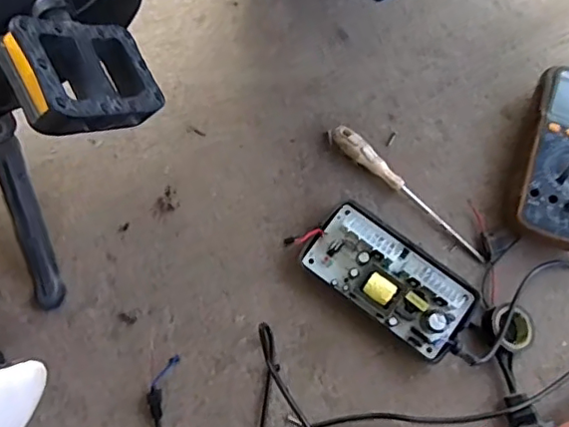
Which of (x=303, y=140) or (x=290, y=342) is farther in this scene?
(x=303, y=140)

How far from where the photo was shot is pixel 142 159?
24.15 inches

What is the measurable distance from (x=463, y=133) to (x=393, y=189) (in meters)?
0.109

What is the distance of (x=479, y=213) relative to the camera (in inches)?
23.95

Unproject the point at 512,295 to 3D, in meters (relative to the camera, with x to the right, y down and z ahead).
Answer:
(0.232, 0.083, 0.580)

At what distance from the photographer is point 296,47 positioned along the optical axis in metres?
0.659

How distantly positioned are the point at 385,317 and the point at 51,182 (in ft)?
1.236

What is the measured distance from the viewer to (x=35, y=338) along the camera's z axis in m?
0.565

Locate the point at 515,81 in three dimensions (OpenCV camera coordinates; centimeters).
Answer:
(26.1, -14.9, 64.4)

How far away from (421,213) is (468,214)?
0.176ft

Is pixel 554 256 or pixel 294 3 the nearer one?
pixel 554 256

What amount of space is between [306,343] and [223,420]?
10.9 cm

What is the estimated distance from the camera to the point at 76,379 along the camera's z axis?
558 millimetres

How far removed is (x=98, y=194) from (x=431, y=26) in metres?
0.421

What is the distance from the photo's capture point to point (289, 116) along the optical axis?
640 mm

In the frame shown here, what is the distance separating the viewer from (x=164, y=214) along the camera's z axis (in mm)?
603

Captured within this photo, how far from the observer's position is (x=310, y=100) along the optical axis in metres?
0.646

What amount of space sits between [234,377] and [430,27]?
1.461 feet

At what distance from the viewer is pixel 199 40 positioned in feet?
2.145

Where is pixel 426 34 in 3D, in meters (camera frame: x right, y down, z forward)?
(0.163, -0.206, 0.656)
